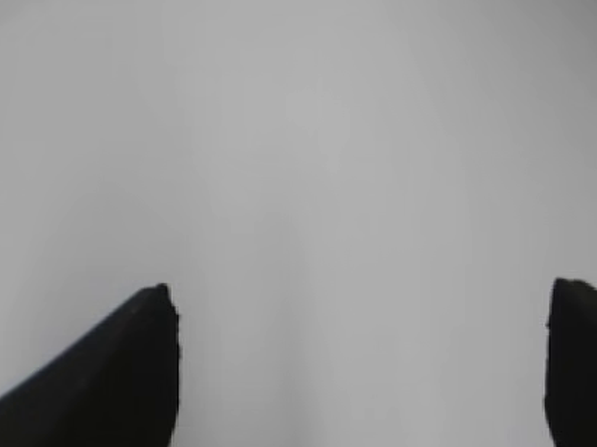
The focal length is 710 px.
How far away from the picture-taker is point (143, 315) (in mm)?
109

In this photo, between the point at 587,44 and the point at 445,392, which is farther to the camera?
the point at 587,44

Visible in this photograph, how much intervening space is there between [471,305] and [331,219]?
0.09m

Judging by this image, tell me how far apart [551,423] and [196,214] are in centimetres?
31.2

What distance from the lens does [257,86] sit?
46.6 cm

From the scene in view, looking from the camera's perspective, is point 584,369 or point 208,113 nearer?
point 584,369

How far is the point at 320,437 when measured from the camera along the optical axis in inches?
13.48

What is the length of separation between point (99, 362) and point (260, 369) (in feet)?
0.89

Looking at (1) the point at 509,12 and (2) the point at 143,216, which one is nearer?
(2) the point at 143,216

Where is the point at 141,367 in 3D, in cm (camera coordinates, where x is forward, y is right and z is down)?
(10.6, -2.2, 2.0)

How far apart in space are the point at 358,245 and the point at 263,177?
0.234 ft

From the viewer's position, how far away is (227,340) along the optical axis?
1.207 ft

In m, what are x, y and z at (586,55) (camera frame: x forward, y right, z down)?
(0.495, 0.208, -0.121)

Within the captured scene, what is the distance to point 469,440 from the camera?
0.34 m

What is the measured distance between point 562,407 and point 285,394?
255 millimetres

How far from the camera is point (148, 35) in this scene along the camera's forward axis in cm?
48.7

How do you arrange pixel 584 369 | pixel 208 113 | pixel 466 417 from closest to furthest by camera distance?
1. pixel 584 369
2. pixel 466 417
3. pixel 208 113

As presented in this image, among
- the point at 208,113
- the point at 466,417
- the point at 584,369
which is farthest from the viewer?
the point at 208,113

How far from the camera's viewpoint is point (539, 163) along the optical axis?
0.44 m

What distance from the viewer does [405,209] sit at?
415 millimetres

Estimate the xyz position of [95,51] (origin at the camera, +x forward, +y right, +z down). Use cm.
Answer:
(47.7, -13.2, -11.3)

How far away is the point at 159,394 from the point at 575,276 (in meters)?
0.33

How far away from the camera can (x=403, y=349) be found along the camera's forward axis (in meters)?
0.37
